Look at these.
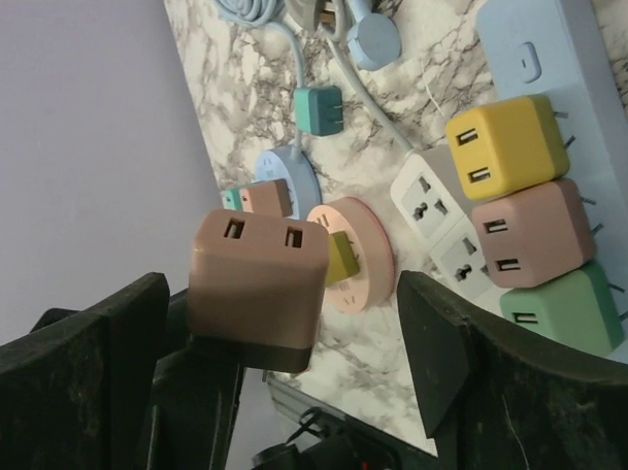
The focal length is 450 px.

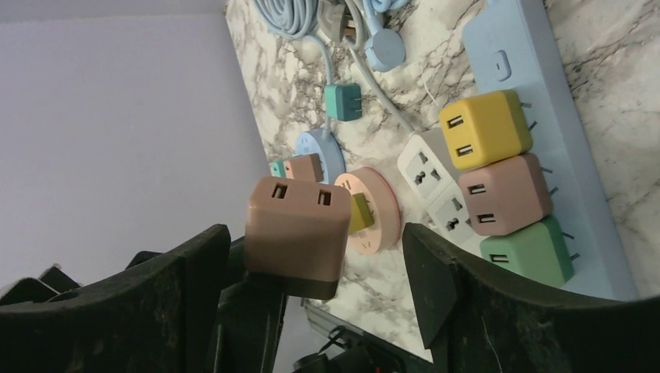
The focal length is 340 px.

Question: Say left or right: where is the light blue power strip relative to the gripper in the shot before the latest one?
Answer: right

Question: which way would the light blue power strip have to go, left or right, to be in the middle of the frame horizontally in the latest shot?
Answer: left

